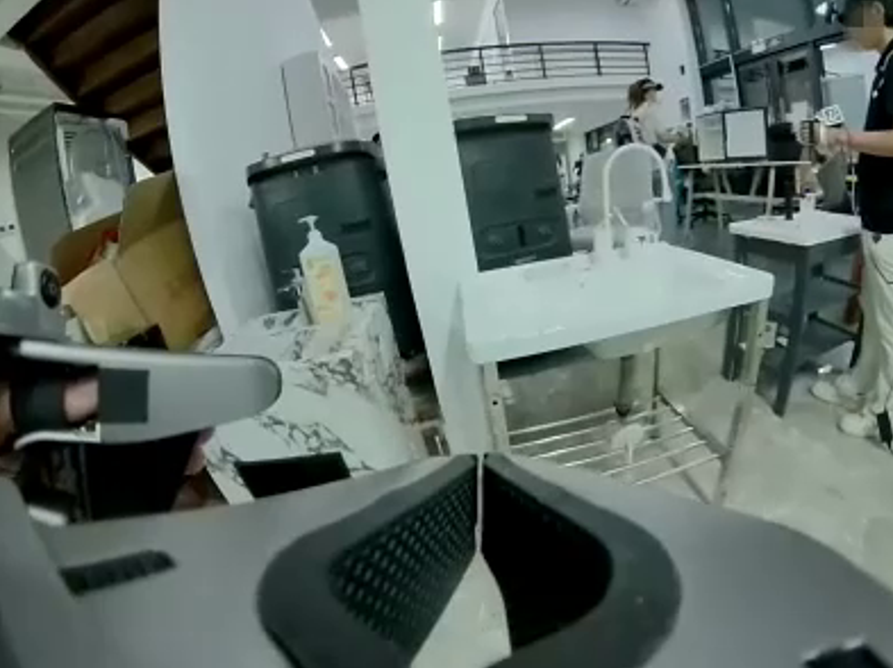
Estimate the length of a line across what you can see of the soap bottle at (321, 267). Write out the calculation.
Actual span ≈ 31.4 cm
Endpoints: (311, 217), (334, 326)
Span in the image = √((334 − 311)² + (326 − 217)²) = 111 px
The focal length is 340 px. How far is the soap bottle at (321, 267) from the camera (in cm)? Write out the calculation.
Distance = focal length × actual span / span in the image = 340 × 31.4 / 111 = 96.2 cm
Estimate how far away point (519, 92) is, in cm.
576.7
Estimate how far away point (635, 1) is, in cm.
523.9
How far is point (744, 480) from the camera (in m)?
0.96
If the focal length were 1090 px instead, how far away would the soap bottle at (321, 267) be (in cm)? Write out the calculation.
Distance = focal length × actual span / span in the image = 1090 × 31.4 / 111 = 308.3 cm
